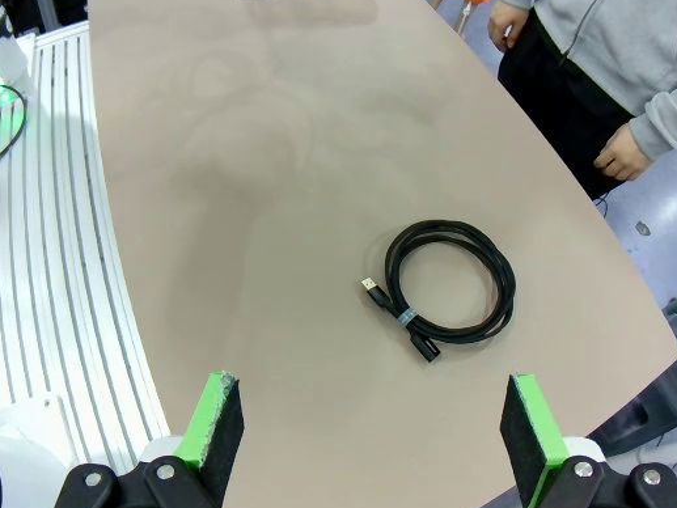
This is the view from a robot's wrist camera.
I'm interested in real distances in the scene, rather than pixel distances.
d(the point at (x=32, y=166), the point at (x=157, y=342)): 0.492 metres
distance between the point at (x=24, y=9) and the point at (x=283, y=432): 2.407 metres
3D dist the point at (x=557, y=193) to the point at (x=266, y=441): 0.486 metres
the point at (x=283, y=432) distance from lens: 0.413 metres
